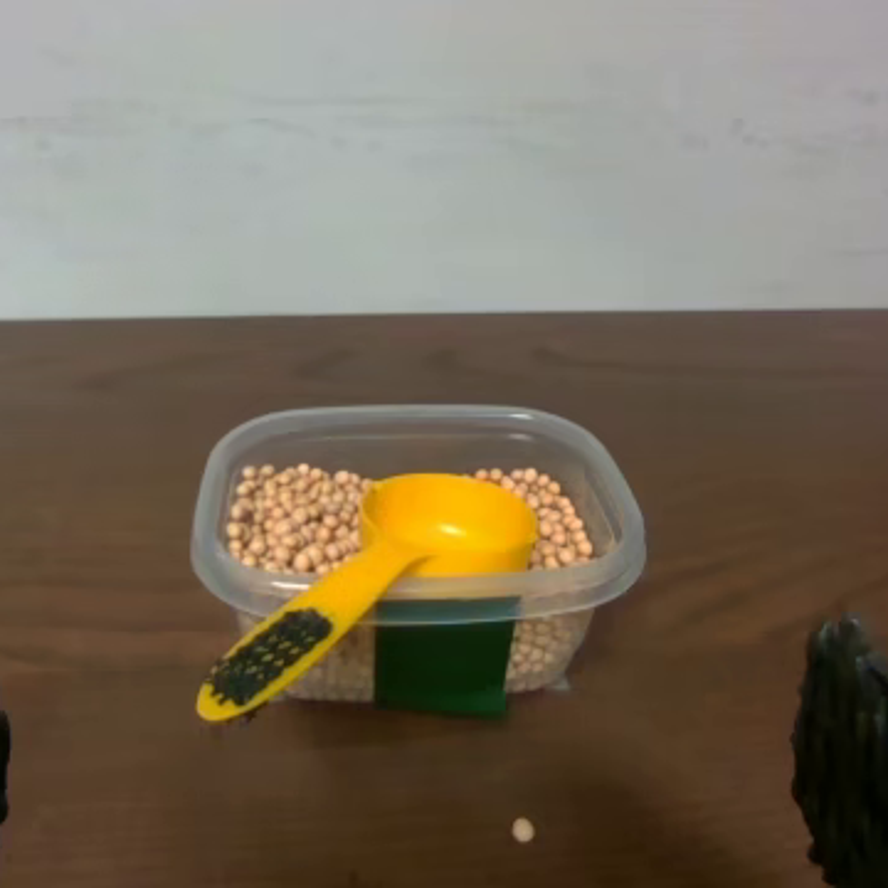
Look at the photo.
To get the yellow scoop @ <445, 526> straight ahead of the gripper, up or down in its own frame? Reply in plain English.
For pointing at the yellow scoop @ <445, 526>, the required vertical shift in the gripper's own frame is down.
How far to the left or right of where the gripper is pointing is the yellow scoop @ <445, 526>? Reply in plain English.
Laterally, the yellow scoop @ <445, 526> lies away from the gripper tips by 2.3 cm to the right.
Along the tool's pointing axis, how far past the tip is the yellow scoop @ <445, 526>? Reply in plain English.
The remaining forward travel before the fingers are even with the yellow scoop @ <445, 526> is 18.8 cm.
